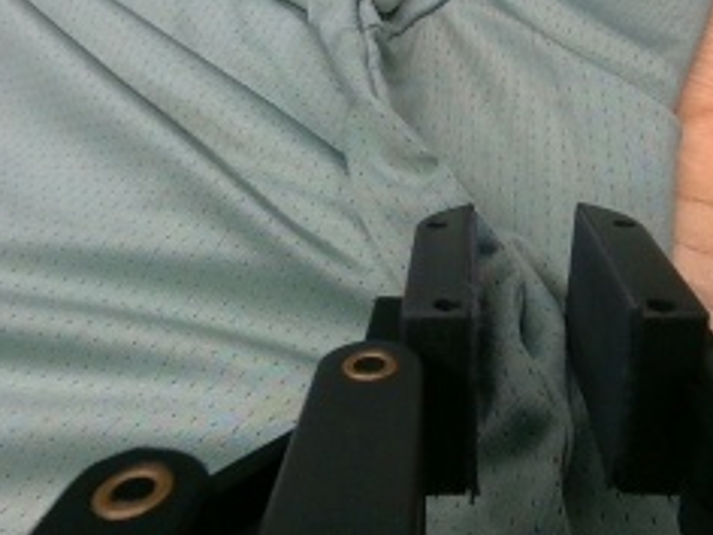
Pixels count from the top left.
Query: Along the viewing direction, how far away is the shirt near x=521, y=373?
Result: Approximately 3.6 in
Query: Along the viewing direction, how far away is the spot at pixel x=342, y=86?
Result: Approximately 5.5 in
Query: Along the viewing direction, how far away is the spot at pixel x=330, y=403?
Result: Approximately 2.6 in
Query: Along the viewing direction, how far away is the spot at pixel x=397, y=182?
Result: Approximately 4.5 in
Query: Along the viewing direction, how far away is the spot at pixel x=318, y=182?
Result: Approximately 4.8 in
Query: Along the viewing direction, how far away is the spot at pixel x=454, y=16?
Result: Approximately 6.1 in
